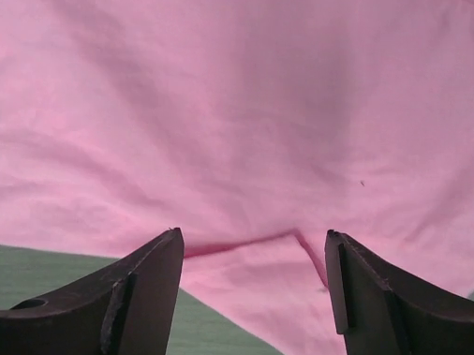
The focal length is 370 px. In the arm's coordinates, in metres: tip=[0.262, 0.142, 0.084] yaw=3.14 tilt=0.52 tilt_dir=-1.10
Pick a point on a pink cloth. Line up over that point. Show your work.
Pink cloth: pixel (257, 113)
Spot straight below the gripper: (289, 180)
Gap right in the picture ~ -0.019 m
Gap up in the picture ~ 0.037 m
Picture right, in the arm's axes = (cos(yaw), sin(yaw)) = (cos(3.14), sin(3.14)) = (-1.000, 0.002)
Picture up, in the arm's axes = (-sin(yaw), cos(yaw)) = (-0.002, -1.000)
Move = gap right * picture right + gap up * picture up = -0.019 * (-1.000, 0.002) + 0.037 * (-0.002, -1.000) = (0.019, -0.037) m
Goal = tip + move = (0.262, 0.142) + (0.019, -0.037) = (0.281, 0.105) m
Distance to move = sqrt(0.019**2 + (-0.037)**2) = 0.042 m
Already lined up (within 0.02 m)? 0.042 >= 0.02, so no
